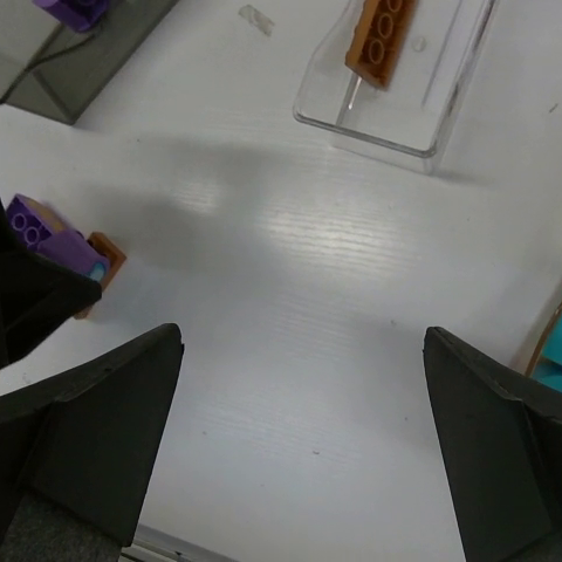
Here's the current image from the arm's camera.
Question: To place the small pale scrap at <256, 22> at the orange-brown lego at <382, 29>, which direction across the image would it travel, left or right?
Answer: Right

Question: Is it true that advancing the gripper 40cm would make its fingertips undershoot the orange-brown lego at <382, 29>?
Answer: No

